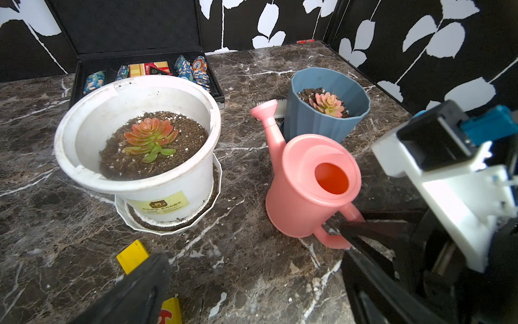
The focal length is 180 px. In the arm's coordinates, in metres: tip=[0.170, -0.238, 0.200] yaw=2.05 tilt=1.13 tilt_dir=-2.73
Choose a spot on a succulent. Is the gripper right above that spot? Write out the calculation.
Succulent: pixel (150, 136)
Spot straight below the gripper: (235, 288)
Offset right in the image ~ -0.121 m
Offset up in the image ~ 0.142 m
Image right, in the arm's axes = (cos(yaw), sin(yaw)) = (cos(2.05), sin(2.05)) = (-0.461, 0.887)
Image up, in the arm's axes = (-sin(yaw), cos(yaw)) = (-0.887, -0.461)
Move = offset right * image right + offset up * image up = -0.121 * (-0.461, 0.887) + 0.142 * (-0.887, -0.461) = (-0.070, -0.173) m
New position = tip + move = (0.170, -0.238) + (-0.070, -0.173) = (0.100, -0.411) m
Length of the move = sqrt((-0.070)**2 + (-0.173)**2) = 0.187 m
Lined up (within 0.02 m)? 0.187 >= 0.02, so no
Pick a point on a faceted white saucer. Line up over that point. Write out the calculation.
Faceted white saucer: pixel (168, 228)
Spot straight below the gripper: (235, 288)
Offset right in the image ~ -0.105 m
Offset up in the image ~ 0.069 m
Image right, in the arm's axes = (cos(yaw), sin(yaw)) = (cos(2.05), sin(2.05)) = (-0.461, 0.887)
Image up, in the arm's axes = (-sin(yaw), cos(yaw)) = (-0.887, -0.461)
Move = offset right * image right + offset up * image up = -0.105 * (-0.461, 0.887) + 0.069 * (-0.887, -0.461) = (-0.013, -0.125) m
New position = tip + move = (0.170, -0.238) + (-0.013, -0.125) = (0.157, -0.363) m
Length of the move = sqrt((-0.013)**2 + (-0.125)**2) = 0.126 m
Already lined up (within 0.02 m)? 0.126 >= 0.02, so no
